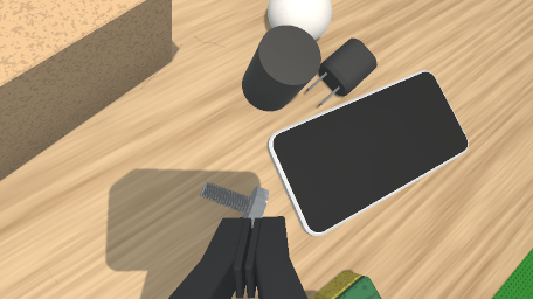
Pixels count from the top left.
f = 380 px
The surface at column 146, row 55 sits on which side of the fingers, left or right?
1: left
2: right
1
Say whether the ball is left of the gripper.
1: No
2: Yes
1
I'm the arm. In my wrist camera, how far is the ball above or below where I'm pointing?
1: 6.8cm down
2: 6.8cm up
2
I want to touch the charger. How should I move, in my own frame?
1: 4.7cm to the right / 2.8cm up / 13.9cm forward
2: 4.7cm to the left / 2.8cm down / 13.9cm forward
3: 4.7cm to the right / 2.8cm down / 13.9cm forward
4: 4.7cm to the left / 2.8cm up / 13.9cm forward
1
You're trying to reach the bolt. Move left or right?
1: left
2: right
1
